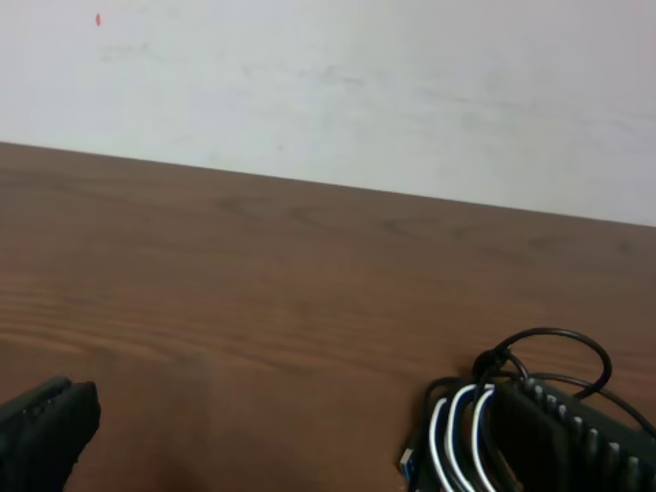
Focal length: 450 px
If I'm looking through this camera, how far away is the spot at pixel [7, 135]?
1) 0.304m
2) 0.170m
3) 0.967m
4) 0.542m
4
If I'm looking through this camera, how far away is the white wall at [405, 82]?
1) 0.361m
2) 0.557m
2
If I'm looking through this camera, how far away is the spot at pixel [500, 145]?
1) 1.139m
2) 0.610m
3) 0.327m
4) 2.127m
2
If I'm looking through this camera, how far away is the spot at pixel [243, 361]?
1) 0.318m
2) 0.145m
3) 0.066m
1
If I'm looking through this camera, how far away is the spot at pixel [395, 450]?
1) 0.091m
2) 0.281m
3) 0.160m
2
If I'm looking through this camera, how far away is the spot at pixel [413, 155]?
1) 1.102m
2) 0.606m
2
